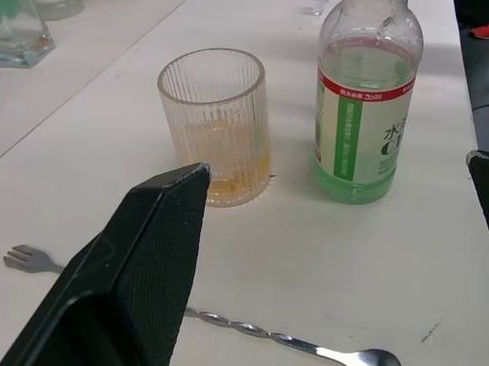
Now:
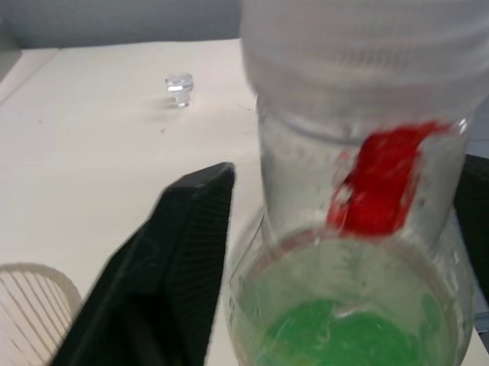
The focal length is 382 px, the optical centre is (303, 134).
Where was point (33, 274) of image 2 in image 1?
[239, 56]
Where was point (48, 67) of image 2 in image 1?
out of view
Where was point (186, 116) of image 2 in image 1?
[318, 20]
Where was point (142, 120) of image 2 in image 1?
[287, 18]
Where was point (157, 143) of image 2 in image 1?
[295, 35]
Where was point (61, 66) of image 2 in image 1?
out of view
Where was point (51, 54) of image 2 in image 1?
out of view
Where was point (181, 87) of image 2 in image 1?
out of view
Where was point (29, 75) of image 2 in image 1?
out of view
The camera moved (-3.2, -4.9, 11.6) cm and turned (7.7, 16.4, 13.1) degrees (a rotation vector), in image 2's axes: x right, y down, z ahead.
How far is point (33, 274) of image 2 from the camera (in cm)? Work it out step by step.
Same point in image 1: (239, 56)
Lens distortion: too large to triangulate
Depth ≈ 13.1 cm
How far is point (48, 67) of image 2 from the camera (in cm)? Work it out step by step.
Same point in image 1: out of view, so can't triangulate
Depth ≈ 50.8 cm
